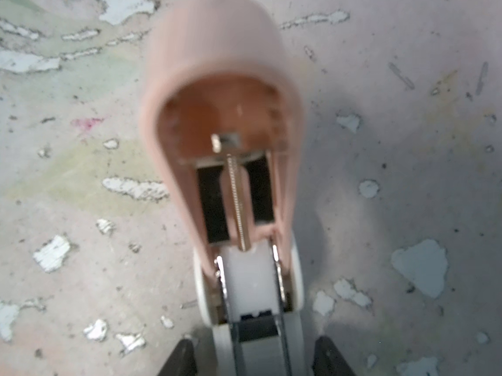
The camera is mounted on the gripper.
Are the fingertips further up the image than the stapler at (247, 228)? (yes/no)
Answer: no
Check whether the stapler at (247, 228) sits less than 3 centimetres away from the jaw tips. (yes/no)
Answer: no
